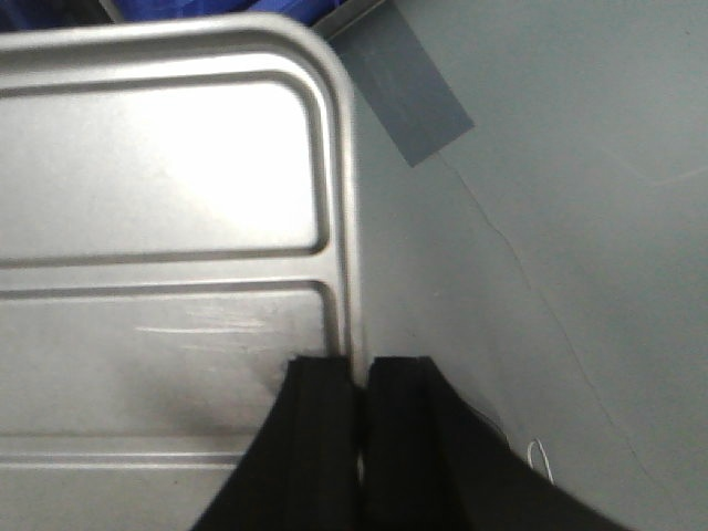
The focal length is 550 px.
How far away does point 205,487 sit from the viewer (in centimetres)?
13.2

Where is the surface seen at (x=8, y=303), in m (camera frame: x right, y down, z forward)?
(-0.077, 0.012, 0.122)

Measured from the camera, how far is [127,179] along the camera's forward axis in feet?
0.38

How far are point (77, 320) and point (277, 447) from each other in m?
0.07

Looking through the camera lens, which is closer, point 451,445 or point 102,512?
point 451,445

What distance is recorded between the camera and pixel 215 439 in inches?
5.06

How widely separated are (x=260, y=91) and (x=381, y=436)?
6.9 cm

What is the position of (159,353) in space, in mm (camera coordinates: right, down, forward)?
(-44, 24, 124)

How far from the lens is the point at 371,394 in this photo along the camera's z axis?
96mm

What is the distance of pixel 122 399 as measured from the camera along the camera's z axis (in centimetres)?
12.7

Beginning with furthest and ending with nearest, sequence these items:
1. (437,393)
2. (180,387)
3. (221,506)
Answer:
(180,387)
(437,393)
(221,506)

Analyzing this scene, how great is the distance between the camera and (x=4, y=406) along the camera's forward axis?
130 millimetres

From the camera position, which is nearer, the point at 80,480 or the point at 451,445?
the point at 451,445

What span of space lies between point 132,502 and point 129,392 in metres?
0.03

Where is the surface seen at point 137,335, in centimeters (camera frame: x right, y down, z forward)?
(-4.8, 2.0, 12.3)

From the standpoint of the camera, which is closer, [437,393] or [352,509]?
[352,509]

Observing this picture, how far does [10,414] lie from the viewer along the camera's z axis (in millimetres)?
130

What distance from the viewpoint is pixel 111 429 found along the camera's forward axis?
130 millimetres

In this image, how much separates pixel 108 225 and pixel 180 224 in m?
0.01

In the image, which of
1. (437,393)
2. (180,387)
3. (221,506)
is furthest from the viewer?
(180,387)

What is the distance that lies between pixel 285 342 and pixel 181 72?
0.197ft

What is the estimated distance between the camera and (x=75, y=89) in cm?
11.2
